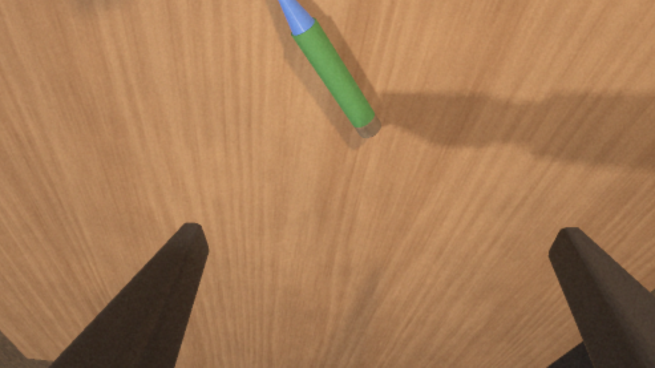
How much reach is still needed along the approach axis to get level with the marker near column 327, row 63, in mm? 73 millimeters
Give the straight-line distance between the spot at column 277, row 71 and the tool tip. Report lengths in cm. 9.6 centimeters
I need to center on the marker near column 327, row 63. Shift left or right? left
